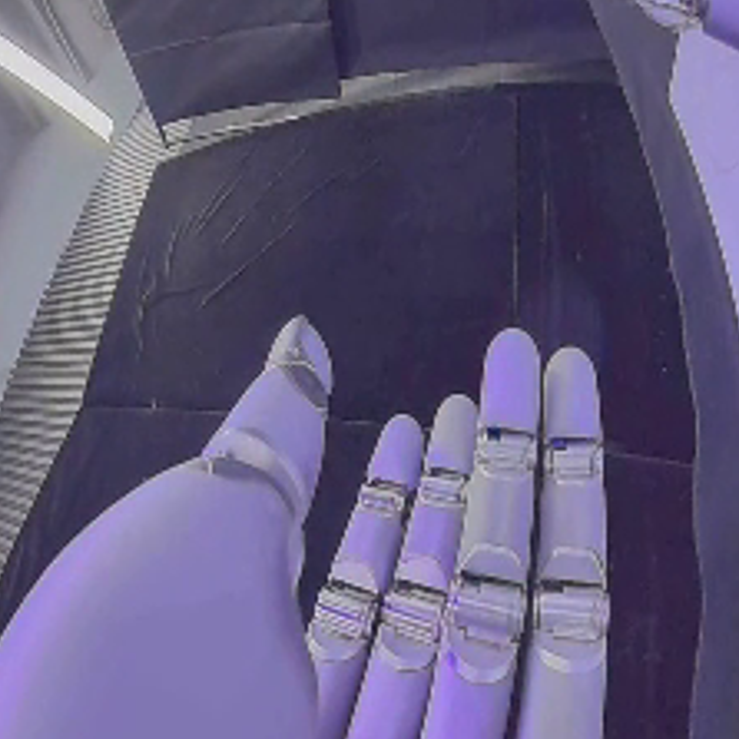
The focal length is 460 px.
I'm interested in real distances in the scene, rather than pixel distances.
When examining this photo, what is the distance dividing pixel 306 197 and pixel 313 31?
1.372 feet

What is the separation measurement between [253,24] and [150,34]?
31.1 cm

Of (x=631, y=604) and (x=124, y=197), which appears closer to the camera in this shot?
(x=631, y=604)

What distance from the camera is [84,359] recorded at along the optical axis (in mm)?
1148

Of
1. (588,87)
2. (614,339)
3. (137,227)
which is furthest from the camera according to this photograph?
(137,227)

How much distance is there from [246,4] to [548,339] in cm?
104.0

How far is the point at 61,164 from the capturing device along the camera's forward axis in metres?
1.862

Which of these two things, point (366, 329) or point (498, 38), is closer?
point (366, 329)

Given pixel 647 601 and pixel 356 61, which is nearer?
pixel 647 601

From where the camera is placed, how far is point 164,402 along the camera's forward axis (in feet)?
3.164

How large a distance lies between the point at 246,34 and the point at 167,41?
242 millimetres

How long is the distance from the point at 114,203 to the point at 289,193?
2.710 feet

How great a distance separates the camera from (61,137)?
77.62 inches

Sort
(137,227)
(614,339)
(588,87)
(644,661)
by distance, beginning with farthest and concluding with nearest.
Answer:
1. (137,227)
2. (588,87)
3. (614,339)
4. (644,661)

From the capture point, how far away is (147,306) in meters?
1.139

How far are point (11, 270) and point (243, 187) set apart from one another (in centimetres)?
119.3

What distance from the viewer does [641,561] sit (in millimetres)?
623

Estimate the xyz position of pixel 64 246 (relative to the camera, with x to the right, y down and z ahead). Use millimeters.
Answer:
(-1162, -454, 1521)

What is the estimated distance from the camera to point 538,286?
85.5 cm

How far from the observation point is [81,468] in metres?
0.941

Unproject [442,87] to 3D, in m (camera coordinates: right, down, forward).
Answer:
(0.226, -0.635, 1.244)

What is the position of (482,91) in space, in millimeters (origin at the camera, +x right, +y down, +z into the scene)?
(323, -605, 1193)

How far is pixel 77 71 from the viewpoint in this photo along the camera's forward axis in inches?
77.85
